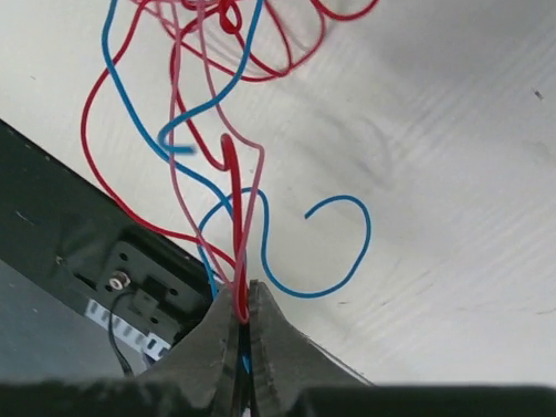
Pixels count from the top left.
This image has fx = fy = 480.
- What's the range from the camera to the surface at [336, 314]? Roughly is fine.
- Depth: 11 inches.
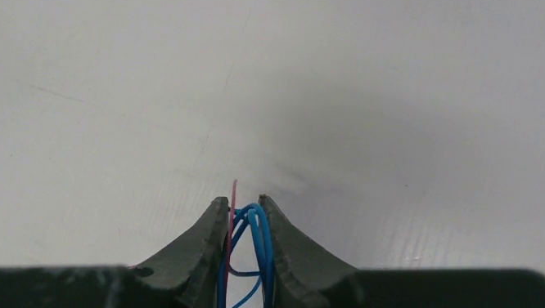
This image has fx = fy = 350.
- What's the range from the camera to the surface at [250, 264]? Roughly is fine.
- Depth: 8 inches.
